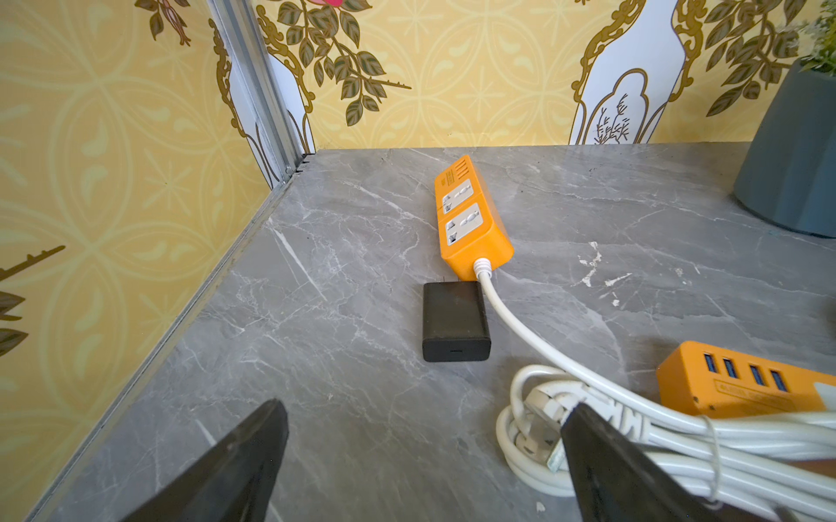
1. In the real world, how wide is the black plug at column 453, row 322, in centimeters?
Roughly 4.6cm
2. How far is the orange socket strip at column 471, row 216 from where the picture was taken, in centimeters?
Roughly 25.0cm
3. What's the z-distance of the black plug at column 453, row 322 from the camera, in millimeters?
Roughly 207mm
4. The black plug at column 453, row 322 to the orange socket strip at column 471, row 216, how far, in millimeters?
Roughly 89mm
